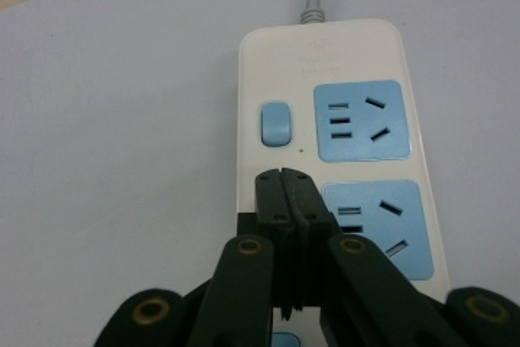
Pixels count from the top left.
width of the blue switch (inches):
0.4
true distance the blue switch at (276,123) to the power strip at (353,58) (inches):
1.7
